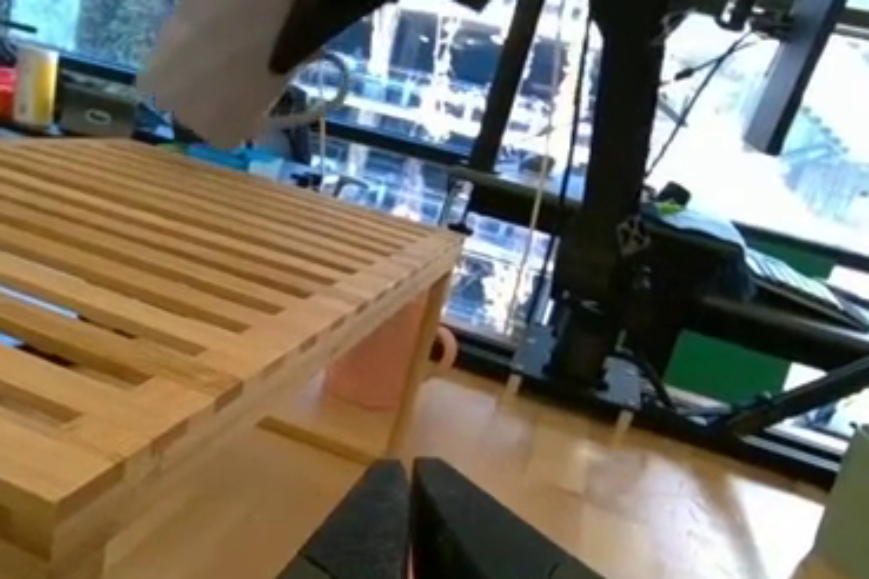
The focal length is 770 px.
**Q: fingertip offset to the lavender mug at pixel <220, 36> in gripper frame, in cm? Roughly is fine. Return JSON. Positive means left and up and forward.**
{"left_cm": 8, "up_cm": 8, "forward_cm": 38}

